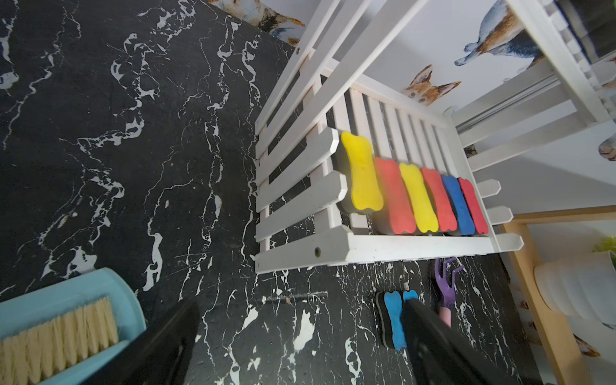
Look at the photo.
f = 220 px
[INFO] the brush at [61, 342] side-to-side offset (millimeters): 186 to the left
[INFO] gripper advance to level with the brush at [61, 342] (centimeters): 4
